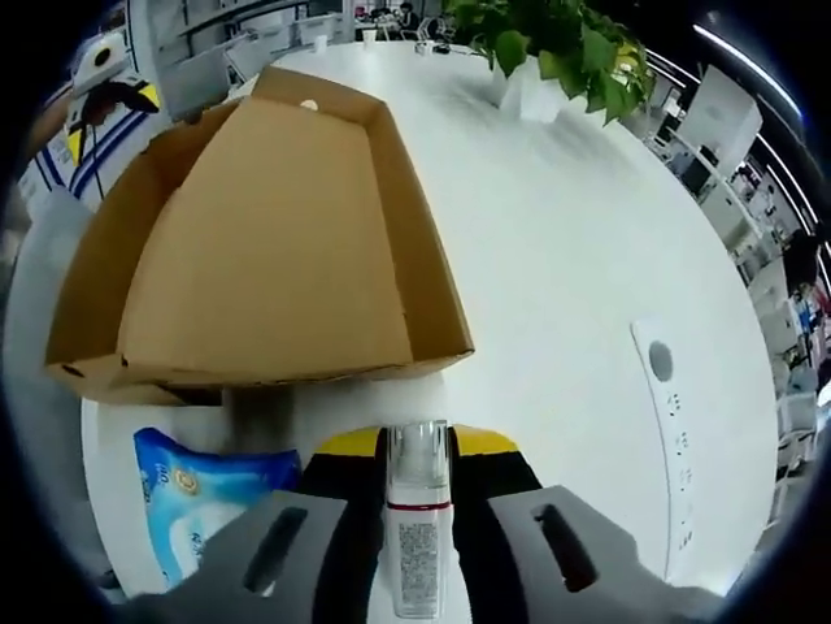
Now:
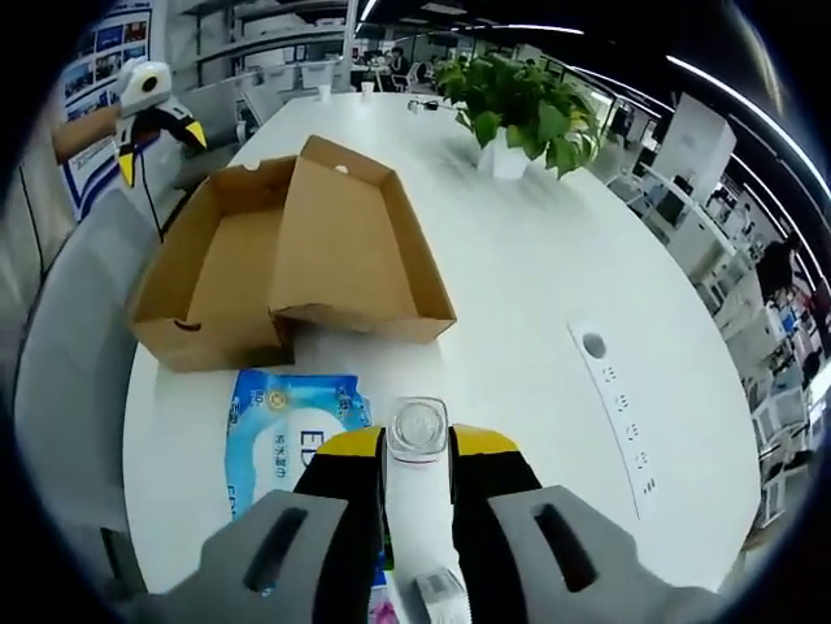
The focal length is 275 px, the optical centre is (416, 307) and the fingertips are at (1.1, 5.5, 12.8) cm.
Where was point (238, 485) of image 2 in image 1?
[169, 573]
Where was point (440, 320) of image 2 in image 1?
[447, 357]
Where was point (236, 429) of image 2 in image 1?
[152, 509]
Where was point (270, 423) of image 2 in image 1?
[183, 512]
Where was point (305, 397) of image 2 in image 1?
[217, 483]
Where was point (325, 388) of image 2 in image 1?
[242, 473]
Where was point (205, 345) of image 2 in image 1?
[97, 388]
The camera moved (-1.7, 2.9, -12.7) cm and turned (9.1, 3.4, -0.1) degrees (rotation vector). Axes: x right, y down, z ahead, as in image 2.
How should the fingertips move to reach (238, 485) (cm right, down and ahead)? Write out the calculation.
Match in image 1: (169, 573)
Lens distortion: too large to triangulate
Estimated depth ≈ 13.5 cm
Right of the camera ≈ -12.9 cm
Down from the camera ≈ 12.9 cm
Offset = (right, down, depth) − fingertips = (-12.9, 12.9, 13.5) − (1.1, 5.5, 12.8) = (-14.0, 7.4, 0.7) cm
Between the fingers? no
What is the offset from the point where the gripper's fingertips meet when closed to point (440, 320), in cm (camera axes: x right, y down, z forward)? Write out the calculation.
Match in image 1: (447, 357)
Lens distortion: small
With the camera's turn undone = (447, 357) rotated by (-9.1, -3.4, 0.1) degrees = (431, 404)
Shift in y = 404 − 320 = 84 px
Pixels from centre = 404 − 307 = 97 px
Depth = (focal length × move down − pixels from centre × move ahead) ÷ shift = (275 × 2.9 − 97 × (-12.7)) ÷ 84 = (797.5 − (-1231.9)) ÷ 84 = 2029.4 ÷ 84 = 24.2 cm
Right of the camera = (x − centre x) × depth ÷ focal length = (440 − 416) × 24.2 ÷ 275 = 2.1 cm
Down from the camera = (y − centre y) × depth ÷ focal length = (320 − 307) × 24.2 ÷ 275 = 1.1 cm
Offset = (right, down, depth) − fingertips = (2.1, 1.1, 24.2) − (1.1, 5.5, 12.8) = (1.0, -4.4, 11.4) cm
Between the fingers? no
